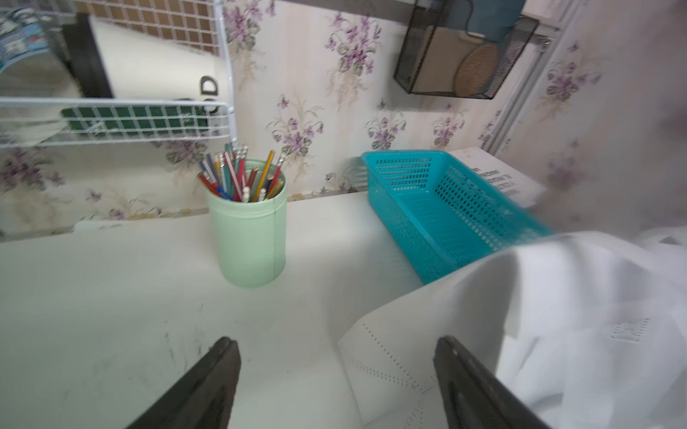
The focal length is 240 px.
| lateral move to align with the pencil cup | 111 millimeters left. |
